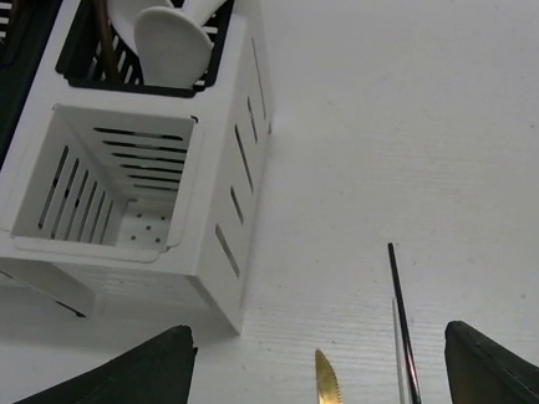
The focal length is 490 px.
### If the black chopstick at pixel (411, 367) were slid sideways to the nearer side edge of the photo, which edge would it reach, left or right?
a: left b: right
b: right

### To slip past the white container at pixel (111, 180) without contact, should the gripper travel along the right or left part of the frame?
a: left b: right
b: right

